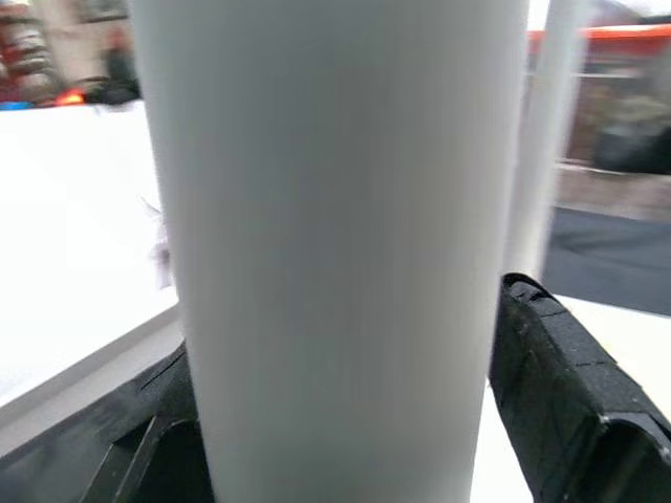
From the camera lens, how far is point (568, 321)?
7.3cm

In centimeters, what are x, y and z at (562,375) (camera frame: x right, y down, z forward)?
(3.3, 1.9, 6.2)

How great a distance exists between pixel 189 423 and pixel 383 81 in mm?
53

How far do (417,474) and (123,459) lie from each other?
0.135ft

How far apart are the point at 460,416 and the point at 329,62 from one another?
49 millimetres

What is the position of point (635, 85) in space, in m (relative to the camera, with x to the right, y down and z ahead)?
(0.632, -0.335, 0.892)

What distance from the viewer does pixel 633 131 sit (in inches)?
36.10

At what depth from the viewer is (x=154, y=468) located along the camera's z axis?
0.058 meters

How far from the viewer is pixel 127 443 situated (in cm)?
6.0

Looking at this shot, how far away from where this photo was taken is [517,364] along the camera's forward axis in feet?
0.237

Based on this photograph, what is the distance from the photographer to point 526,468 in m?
0.070

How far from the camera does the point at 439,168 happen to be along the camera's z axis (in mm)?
49

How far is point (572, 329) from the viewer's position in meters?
0.071

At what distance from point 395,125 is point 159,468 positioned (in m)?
0.055

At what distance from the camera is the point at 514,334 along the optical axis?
0.073 metres

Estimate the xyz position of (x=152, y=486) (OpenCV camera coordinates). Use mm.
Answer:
(-25, 33, 57)
